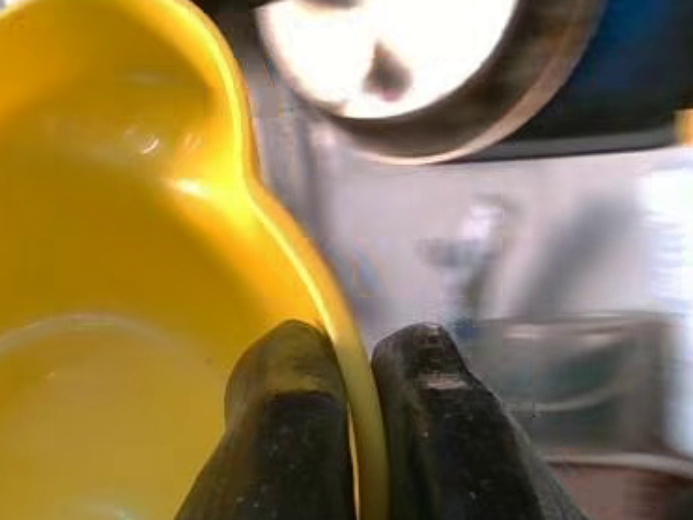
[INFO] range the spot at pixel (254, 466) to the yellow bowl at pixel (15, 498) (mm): 96
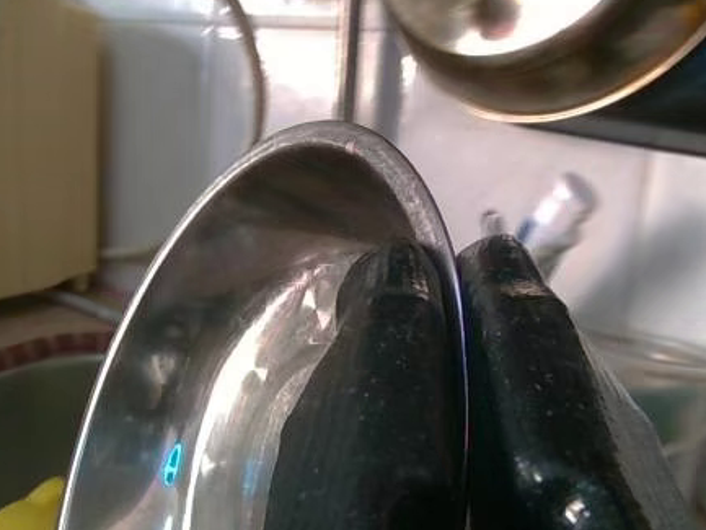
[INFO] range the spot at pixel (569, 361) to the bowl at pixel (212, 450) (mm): 142
